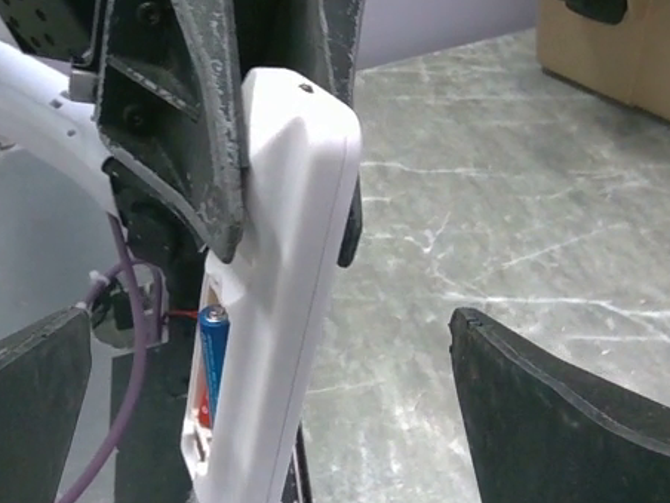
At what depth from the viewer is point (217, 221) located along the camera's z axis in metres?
0.143

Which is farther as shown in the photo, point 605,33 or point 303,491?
point 605,33

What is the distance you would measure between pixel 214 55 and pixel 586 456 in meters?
0.114

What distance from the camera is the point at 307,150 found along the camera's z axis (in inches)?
5.32

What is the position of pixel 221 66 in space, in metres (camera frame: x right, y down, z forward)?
(-0.027, -0.043, 0.148)

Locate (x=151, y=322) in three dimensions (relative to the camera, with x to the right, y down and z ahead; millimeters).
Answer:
(-141, 54, 485)

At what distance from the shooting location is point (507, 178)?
1.791ft

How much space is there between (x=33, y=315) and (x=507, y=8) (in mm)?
578

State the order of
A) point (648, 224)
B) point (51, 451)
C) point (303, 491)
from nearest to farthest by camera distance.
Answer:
point (51, 451)
point (303, 491)
point (648, 224)

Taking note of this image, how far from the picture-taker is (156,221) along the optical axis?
392 mm

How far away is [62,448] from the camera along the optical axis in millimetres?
131

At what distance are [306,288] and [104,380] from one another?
0.369 metres

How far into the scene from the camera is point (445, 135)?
0.594m

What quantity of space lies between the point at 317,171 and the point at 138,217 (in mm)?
285

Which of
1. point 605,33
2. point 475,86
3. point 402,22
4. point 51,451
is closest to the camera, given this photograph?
point 51,451

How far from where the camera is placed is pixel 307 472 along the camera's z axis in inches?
16.00

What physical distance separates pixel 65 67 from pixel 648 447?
44.8 centimetres

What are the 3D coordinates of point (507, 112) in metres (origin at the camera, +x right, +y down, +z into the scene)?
(0.158, -0.128, 0.601)

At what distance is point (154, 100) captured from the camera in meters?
0.187

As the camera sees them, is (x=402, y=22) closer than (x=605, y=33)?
No

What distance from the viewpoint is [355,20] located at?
0.563 ft

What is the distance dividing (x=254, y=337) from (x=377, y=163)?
1.458 ft

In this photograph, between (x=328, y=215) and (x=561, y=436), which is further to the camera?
(x=328, y=215)
